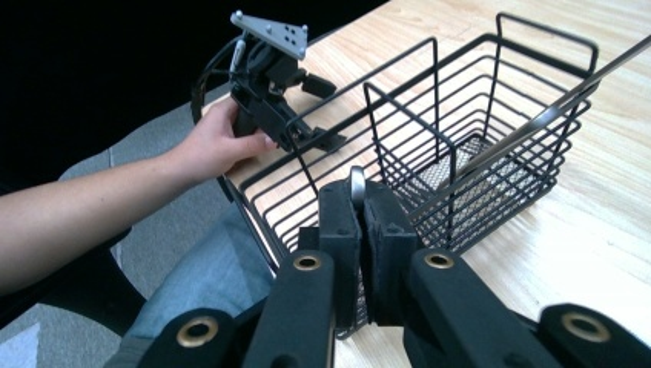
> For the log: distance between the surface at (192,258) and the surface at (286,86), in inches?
10.4 inches
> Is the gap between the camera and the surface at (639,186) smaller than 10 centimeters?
no
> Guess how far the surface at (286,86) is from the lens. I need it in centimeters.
37.6 centimeters
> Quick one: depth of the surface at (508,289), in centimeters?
24.6 centimeters
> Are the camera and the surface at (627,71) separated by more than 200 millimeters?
yes
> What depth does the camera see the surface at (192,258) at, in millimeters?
454 millimeters
